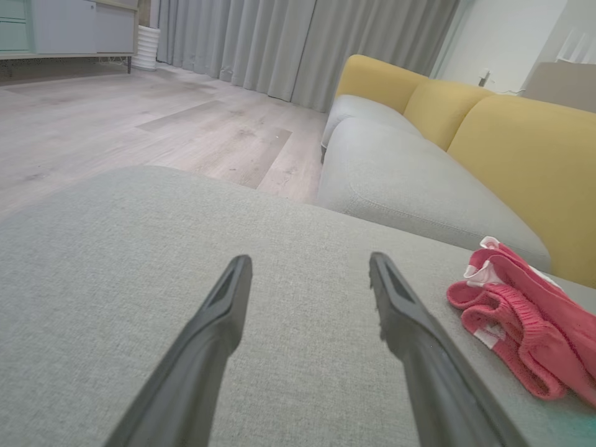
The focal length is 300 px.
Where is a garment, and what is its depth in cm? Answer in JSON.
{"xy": [561, 348], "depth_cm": 24.0}
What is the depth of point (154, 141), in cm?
147.2
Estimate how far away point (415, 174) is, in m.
0.849
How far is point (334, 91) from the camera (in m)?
3.566
